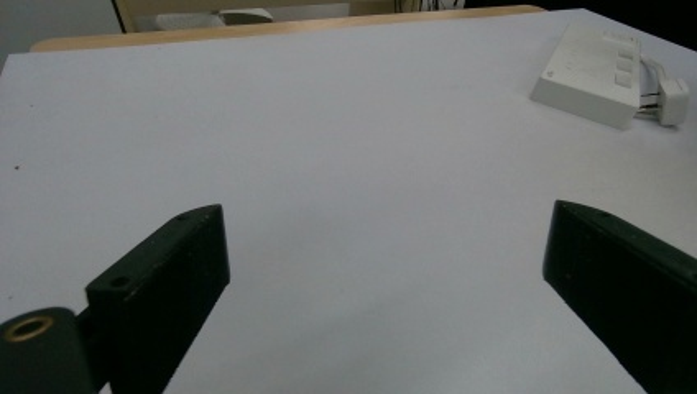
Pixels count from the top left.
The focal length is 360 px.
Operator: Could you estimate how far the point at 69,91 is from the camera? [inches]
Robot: Close to 11.4 inches.
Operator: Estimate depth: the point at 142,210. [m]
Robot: 0.206 metres.
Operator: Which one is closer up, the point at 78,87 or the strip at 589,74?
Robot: Closer: the point at 78,87
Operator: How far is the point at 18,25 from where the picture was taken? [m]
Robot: Close to 1.072 metres.
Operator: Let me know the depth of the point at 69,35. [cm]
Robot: 114.2 centimetres from the camera.
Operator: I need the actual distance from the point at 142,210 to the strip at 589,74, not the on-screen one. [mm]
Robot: 404 millimetres
